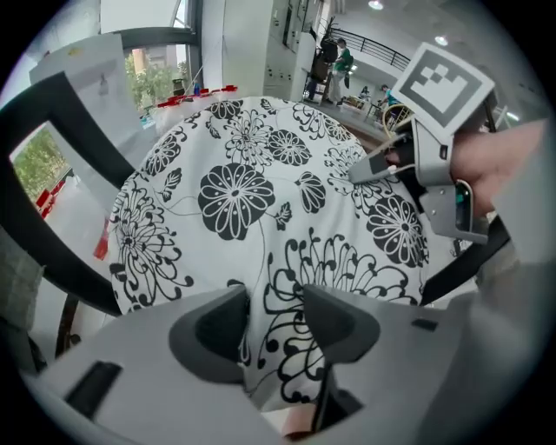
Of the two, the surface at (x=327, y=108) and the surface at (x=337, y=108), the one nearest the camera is the surface at (x=327, y=108).
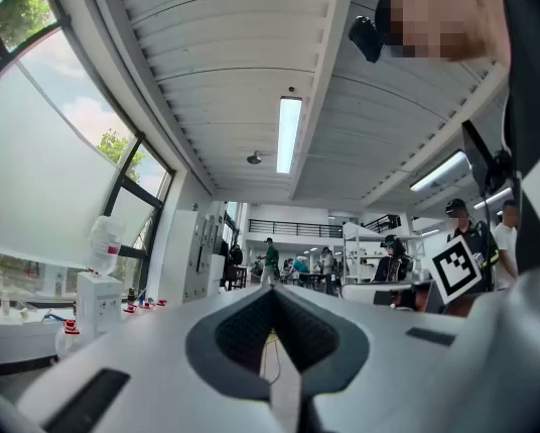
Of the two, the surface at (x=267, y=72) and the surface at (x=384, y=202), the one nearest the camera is the surface at (x=267, y=72).
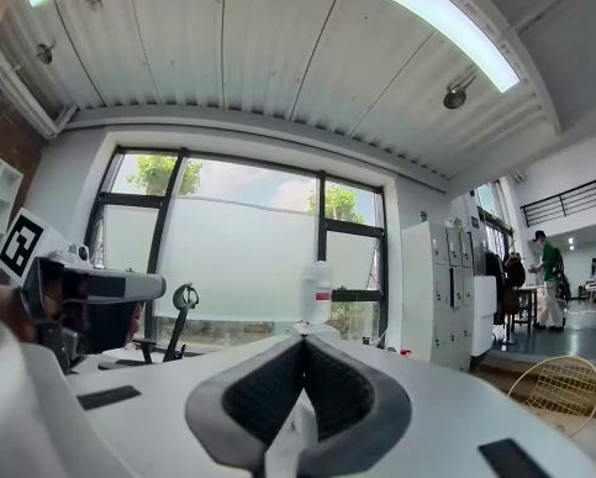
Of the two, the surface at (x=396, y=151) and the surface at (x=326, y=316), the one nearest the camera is the surface at (x=326, y=316).
